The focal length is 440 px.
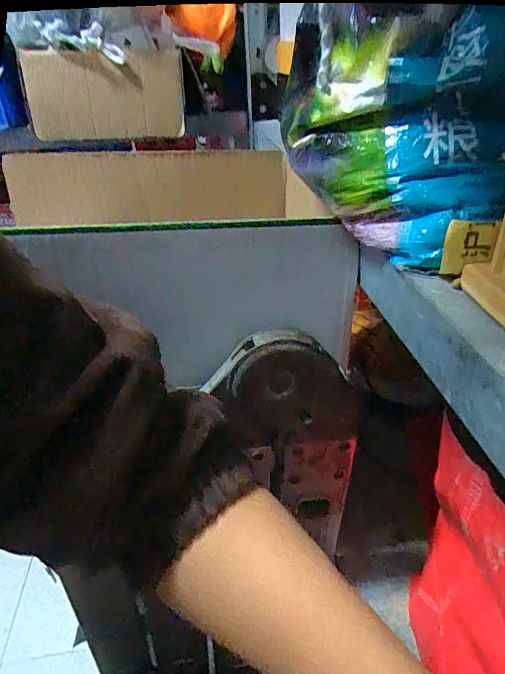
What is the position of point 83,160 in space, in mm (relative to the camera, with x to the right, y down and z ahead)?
(-195, -204, 505)

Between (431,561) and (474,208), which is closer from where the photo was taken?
(474,208)

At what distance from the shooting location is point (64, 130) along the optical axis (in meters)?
0.670

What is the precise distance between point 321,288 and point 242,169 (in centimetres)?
25.8

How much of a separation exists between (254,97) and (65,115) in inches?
12.82

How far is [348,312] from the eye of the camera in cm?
34.5

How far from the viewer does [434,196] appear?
0.772 ft

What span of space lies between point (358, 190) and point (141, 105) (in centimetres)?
55.5

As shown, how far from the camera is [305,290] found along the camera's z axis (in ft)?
1.105

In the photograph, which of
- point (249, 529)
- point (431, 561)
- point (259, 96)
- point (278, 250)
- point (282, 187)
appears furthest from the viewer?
point (259, 96)

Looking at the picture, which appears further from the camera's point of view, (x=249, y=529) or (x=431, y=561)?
(x=431, y=561)

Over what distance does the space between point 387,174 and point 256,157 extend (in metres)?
0.315

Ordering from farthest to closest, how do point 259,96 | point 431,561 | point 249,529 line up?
1. point 259,96
2. point 431,561
3. point 249,529

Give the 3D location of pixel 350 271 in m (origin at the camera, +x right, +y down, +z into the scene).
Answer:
(0.071, -0.048, 0.319)

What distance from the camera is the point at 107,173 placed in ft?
1.676

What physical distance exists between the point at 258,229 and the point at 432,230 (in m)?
0.113

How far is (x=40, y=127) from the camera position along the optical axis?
668mm

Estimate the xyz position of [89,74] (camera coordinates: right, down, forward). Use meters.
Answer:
(-0.248, -0.399, 0.663)

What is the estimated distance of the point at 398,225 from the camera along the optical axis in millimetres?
250

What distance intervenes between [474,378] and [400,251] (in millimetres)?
91

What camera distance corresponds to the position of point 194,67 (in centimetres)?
74.3

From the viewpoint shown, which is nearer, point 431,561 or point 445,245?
point 445,245

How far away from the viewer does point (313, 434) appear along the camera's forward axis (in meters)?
0.348
